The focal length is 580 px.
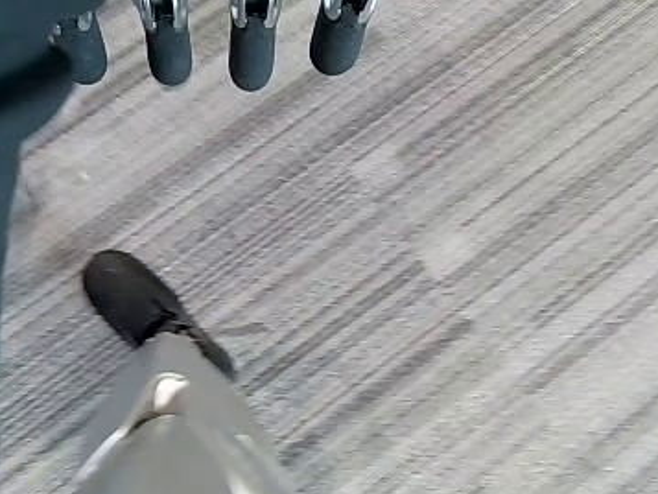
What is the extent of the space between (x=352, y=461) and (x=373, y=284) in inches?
6.71

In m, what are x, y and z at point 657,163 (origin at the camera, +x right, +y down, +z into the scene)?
(0.326, -0.088, 0.674)

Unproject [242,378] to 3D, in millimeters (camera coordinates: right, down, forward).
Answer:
(-85, 128, 568)

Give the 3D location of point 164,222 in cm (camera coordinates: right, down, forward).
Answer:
(-16.3, -2.5, 56.1)

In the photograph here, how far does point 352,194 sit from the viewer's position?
60.6cm

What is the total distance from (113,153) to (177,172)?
0.227ft

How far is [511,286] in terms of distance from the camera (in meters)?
0.639

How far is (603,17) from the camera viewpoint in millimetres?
685

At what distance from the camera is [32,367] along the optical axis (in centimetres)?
51.9

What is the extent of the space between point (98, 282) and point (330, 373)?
0.243 meters

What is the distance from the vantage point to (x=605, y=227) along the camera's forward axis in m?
0.660

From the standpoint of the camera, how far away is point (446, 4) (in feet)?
2.127

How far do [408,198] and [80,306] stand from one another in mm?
347

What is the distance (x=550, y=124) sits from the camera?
660 mm

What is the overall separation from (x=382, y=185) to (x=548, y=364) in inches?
9.35

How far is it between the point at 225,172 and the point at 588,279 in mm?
379

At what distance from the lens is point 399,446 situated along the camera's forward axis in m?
0.597

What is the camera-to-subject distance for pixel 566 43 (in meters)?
0.674
